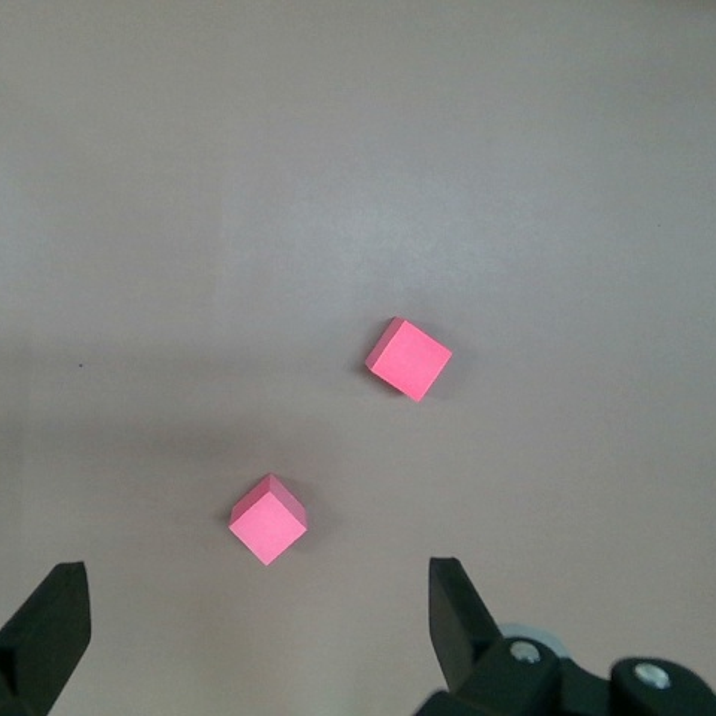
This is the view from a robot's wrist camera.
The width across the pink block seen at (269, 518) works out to 7.2 cm.
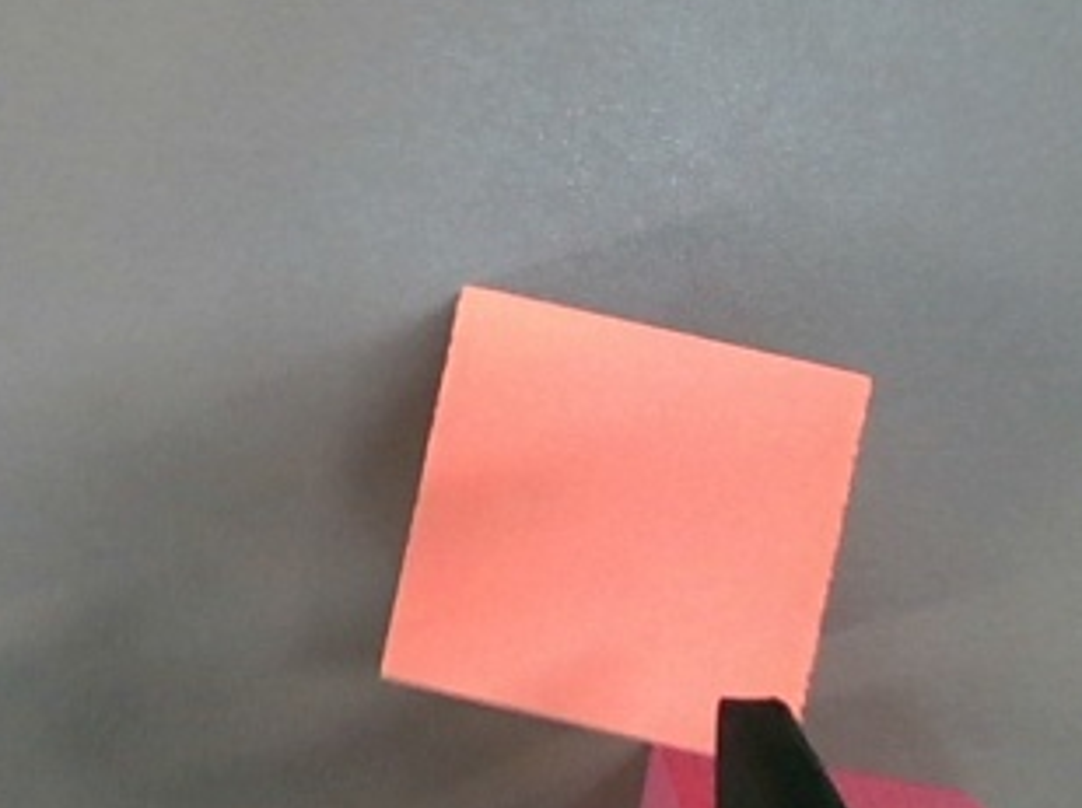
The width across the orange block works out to 6.1 cm.
